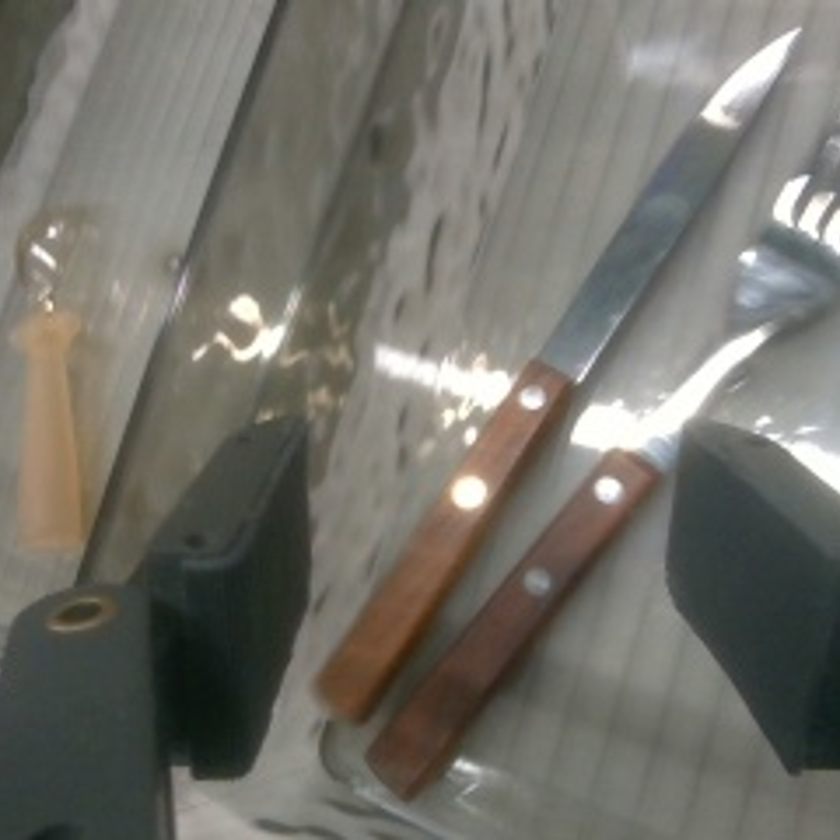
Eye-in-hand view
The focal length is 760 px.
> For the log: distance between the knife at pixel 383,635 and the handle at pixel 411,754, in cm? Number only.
3
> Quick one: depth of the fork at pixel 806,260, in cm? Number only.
19
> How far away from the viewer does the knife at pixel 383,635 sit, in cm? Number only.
19
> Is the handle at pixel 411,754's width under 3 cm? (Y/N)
Y
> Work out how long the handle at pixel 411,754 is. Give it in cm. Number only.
10
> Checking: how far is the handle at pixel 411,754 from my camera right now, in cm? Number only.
18
